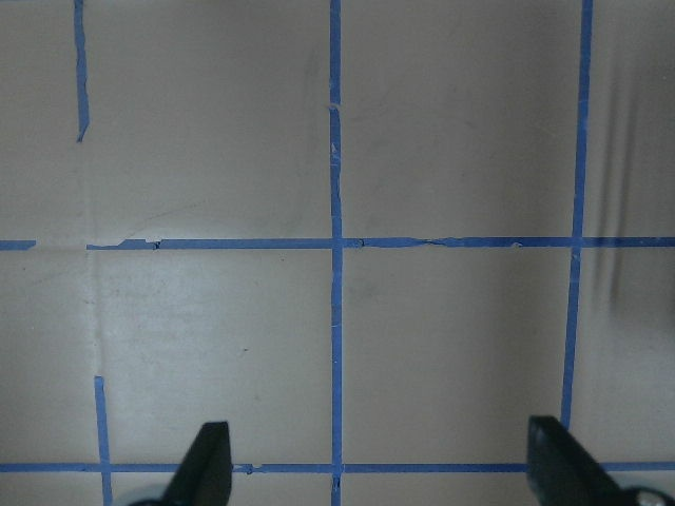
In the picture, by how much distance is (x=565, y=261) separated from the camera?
48.9cm

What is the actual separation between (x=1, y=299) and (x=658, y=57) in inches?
27.16

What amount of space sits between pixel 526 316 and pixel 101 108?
18.38 inches

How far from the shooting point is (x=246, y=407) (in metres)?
0.51

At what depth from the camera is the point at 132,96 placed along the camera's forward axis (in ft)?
1.55

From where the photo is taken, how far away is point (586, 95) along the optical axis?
18.43 inches

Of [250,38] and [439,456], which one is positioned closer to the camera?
[250,38]

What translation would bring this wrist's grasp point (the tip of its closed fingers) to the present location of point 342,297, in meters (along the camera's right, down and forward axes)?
(-0.009, -0.012, 0.335)

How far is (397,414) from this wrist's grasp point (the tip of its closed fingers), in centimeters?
37.0

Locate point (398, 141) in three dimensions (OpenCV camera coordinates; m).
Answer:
(0.056, -0.108, 0.475)

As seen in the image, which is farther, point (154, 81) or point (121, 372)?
point (121, 372)

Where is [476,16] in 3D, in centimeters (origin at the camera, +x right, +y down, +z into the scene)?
(12.8, -22.3, 46.0)

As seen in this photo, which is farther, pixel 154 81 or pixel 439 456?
pixel 439 456

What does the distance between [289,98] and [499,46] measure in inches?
8.05

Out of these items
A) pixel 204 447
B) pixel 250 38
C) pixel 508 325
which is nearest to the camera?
pixel 204 447

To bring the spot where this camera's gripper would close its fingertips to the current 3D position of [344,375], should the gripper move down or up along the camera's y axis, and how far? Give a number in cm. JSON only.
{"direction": "down", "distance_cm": 6.9}

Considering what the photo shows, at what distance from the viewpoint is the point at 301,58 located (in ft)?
1.53

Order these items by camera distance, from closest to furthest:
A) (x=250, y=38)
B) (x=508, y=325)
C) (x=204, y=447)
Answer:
(x=204, y=447)
(x=250, y=38)
(x=508, y=325)

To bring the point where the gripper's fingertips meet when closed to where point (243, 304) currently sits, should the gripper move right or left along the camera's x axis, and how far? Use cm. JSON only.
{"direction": "left", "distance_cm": 11.0}

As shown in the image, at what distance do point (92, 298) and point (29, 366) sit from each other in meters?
0.10

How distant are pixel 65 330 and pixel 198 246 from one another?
0.17 m

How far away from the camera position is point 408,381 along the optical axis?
506 mm

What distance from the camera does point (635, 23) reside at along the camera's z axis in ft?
1.51

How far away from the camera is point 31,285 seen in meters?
0.50

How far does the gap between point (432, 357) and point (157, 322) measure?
0.929 ft

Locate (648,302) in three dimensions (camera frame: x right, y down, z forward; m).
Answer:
(0.311, 0.049, 0.493)

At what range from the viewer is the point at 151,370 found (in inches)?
19.94
